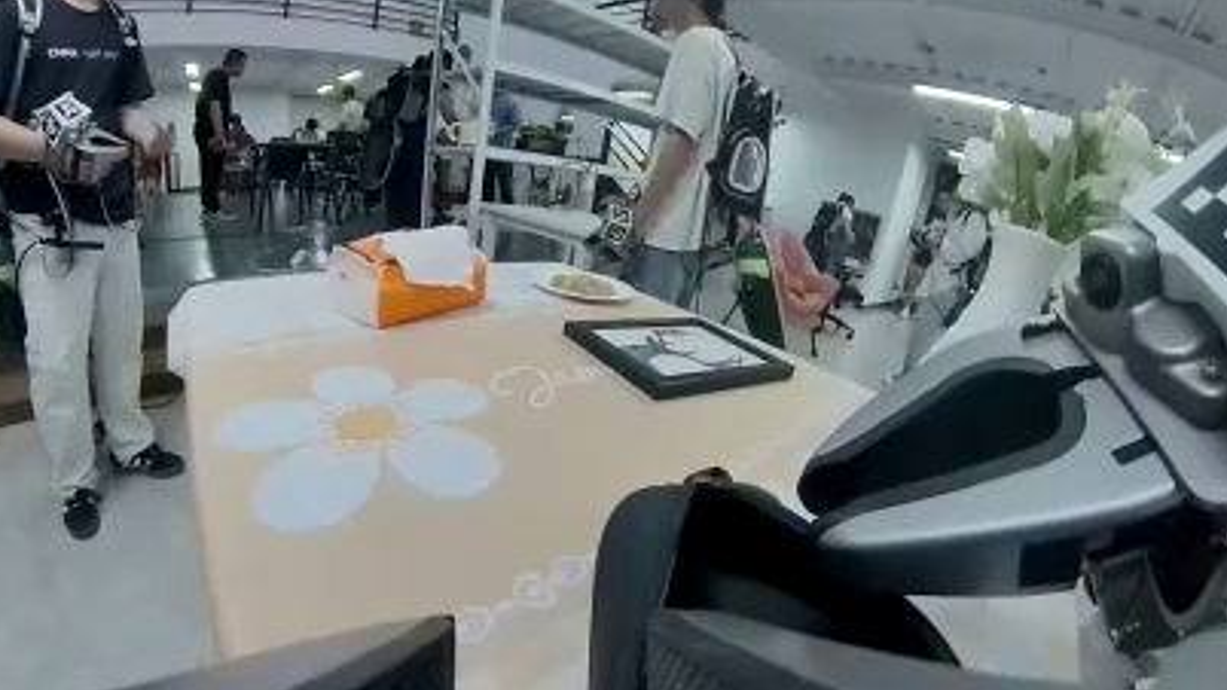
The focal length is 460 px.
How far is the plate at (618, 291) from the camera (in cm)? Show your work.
Physical size ≈ 13.9 cm
Edge pixels: (539, 277), (631, 297)
Apparent size = sqrt((631 - 539)^2 + (297 - 277)^2) = 94 px
Distance = focal length * physical size / apparent size = 460 * 13.9 / 94 = 68.0 cm
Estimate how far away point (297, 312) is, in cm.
44.4
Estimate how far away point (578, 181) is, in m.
3.118
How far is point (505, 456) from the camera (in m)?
0.279
